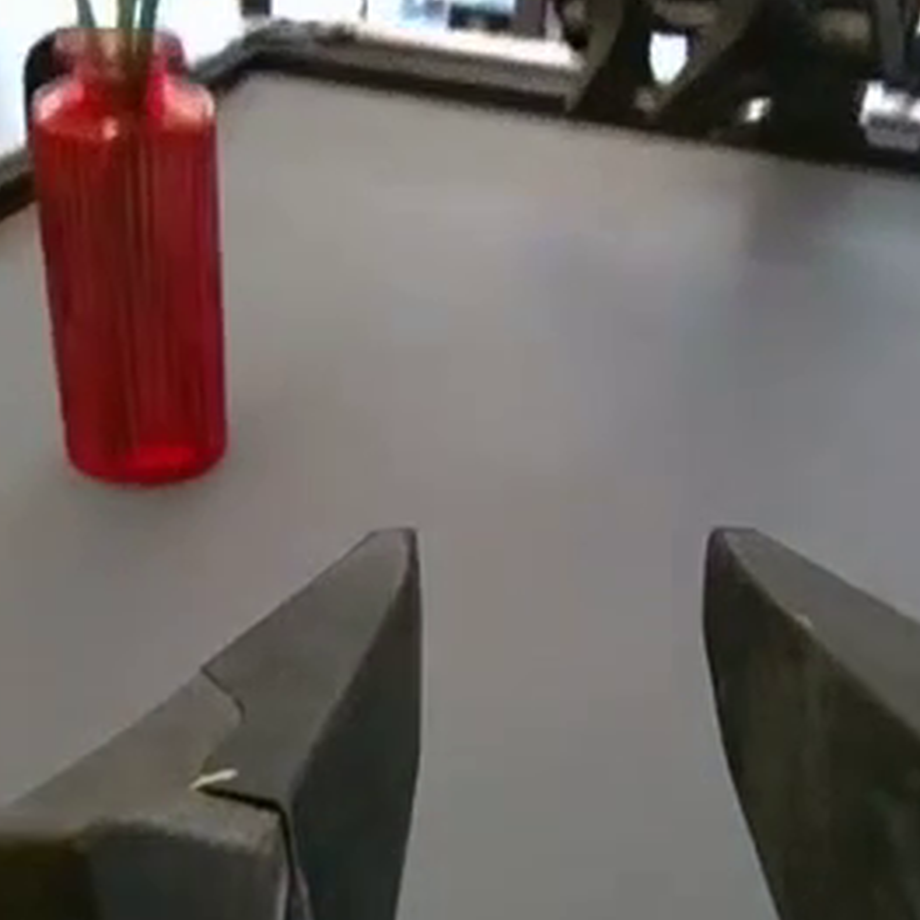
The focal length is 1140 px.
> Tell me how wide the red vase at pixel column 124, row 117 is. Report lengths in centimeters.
About 5 cm, judging by the image.
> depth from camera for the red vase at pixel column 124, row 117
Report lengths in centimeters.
It's about 31 cm away.
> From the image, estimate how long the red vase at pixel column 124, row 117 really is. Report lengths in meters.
0.13 m end to end.
